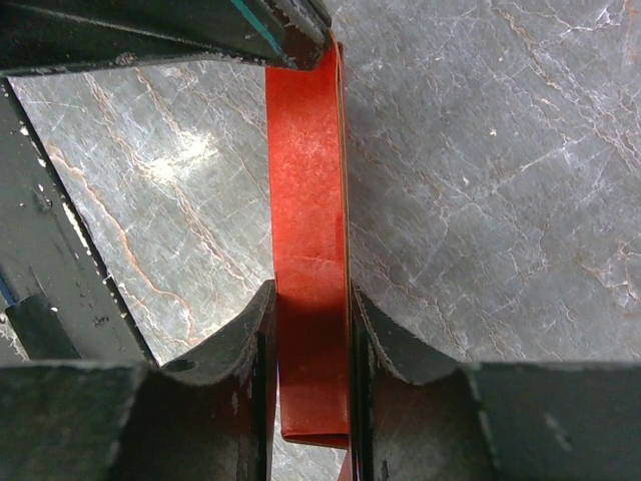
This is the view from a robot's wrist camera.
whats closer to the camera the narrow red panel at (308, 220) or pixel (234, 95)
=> The narrow red panel at (308, 220)
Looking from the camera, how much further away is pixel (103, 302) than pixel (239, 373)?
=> 0.153 m
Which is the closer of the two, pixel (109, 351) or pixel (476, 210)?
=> Pixel (476, 210)
